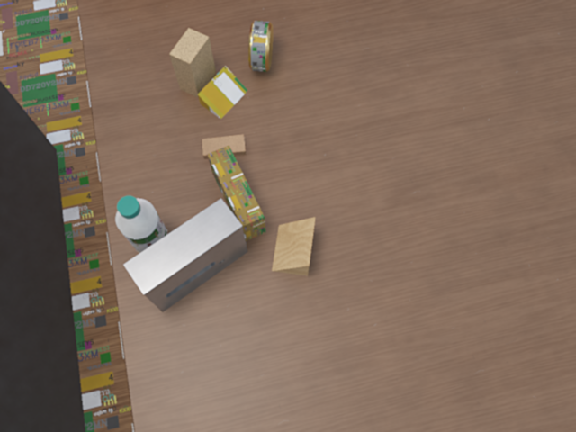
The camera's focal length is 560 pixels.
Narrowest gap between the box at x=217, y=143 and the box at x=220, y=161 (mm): 16
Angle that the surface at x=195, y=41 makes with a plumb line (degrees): 90
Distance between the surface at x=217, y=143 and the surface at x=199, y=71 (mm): 126
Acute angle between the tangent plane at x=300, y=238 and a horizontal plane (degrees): 45
